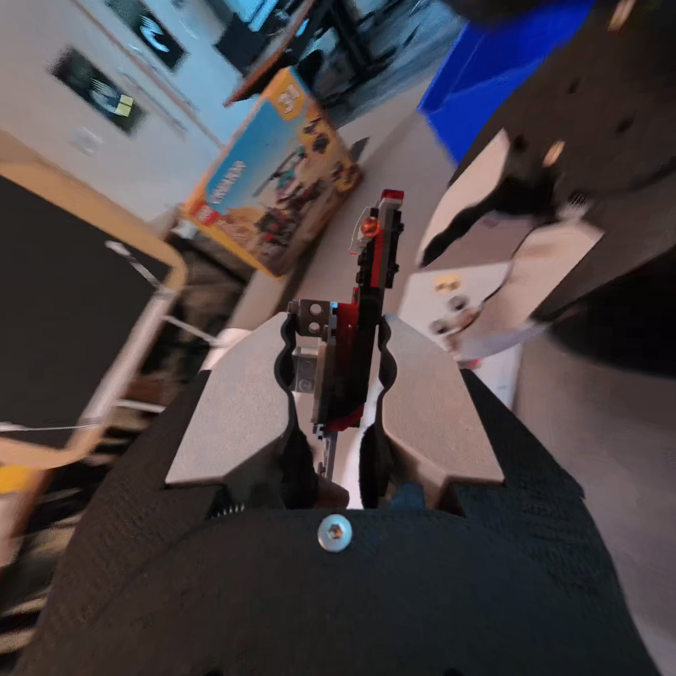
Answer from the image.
Estimate the camera's range to the point at [167, 479].
A. 4 centimeters B. 6 centimeters
B.
Estimate the camera's range to the point at [204, 246].
A. 373 centimeters B. 794 centimeters
A.
Estimate the camera's range to the point at [385, 260].
A. 7 centimeters B. 12 centimeters
B.
Estimate the camera's range to the point at [80, 137].
A. 86 centimeters B. 641 centimeters C. 168 centimeters D. 328 centimeters
D.
Estimate the camera's range to the point at [190, 4].
A. 594 centimeters B. 382 centimeters
B.
Estimate the camera's range to the point at [544, 100].
A. 29 centimeters B. 12 centimeters C. 44 centimeters D. 19 centimeters
B.
How much distance separates the camera from the point at [245, 160]?
A. 78 centimeters B. 23 centimeters C. 13 centimeters D. 43 centimeters
D.
Taking depth into account, what's the distance between the point at [80, 137] and the point at [167, 479]?
A. 297 centimeters B. 495 centimeters
B.
